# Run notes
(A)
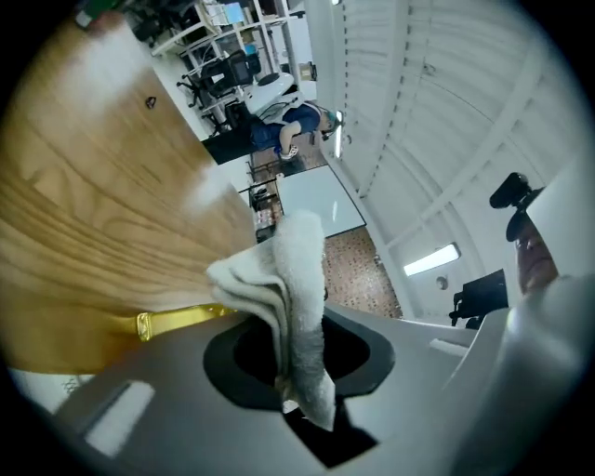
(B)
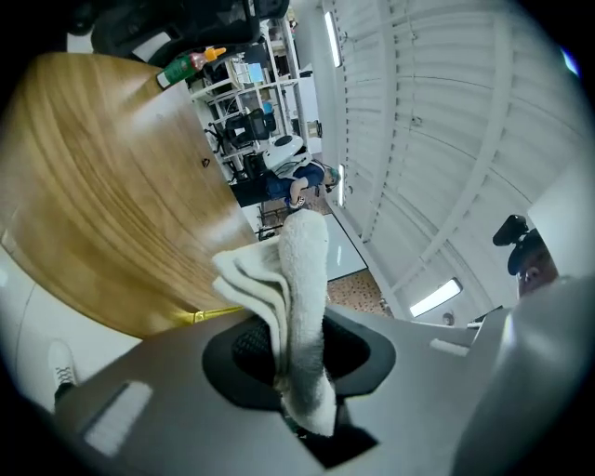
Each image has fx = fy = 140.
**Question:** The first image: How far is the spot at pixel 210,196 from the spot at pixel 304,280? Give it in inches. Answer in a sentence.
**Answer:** The distance from the spot at pixel 210,196 to the spot at pixel 304,280 is 19.1 inches.

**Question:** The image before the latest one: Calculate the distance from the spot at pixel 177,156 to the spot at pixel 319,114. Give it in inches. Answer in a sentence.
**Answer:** A straight line from the spot at pixel 177,156 to the spot at pixel 319,114 would be 46.9 inches long.

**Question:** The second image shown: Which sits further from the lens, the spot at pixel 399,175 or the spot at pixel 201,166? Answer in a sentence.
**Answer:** Seen from the camera, of the spot at pixel 201,166 and the spot at pixel 399,175 the further one is the spot at pixel 399,175.

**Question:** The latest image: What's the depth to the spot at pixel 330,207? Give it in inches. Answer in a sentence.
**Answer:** The range from the camera to the spot at pixel 330,207 is 189.9 inches.

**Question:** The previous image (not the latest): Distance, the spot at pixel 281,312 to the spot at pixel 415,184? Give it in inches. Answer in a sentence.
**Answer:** A string stretched from the spot at pixel 281,312 to the spot at pixel 415,184 would measure 109.0 inches.

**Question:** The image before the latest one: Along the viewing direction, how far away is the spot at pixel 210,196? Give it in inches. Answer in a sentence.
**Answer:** Seen from the camera, the spot at pixel 210,196 lies at a depth of 16.7 inches.

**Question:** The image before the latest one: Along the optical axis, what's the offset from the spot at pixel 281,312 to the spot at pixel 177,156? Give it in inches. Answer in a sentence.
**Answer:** The difference in camera distance, the spot at pixel 177,156 minus the spot at pixel 281,312, is 8.1 inches.

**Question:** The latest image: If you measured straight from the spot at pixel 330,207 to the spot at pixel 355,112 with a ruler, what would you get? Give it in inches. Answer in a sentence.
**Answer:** As the crow flies, the spot at pixel 330,207 to the spot at pixel 355,112 is 118.4 inches.

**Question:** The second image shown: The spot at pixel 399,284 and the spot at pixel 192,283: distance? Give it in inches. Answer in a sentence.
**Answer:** The distance of the spot at pixel 399,284 from the spot at pixel 192,283 is about 128.8 inches.

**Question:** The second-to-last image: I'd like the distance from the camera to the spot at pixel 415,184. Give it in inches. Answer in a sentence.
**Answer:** The spot at pixel 415,184 lies at roughly 72.3 inches from the camera.

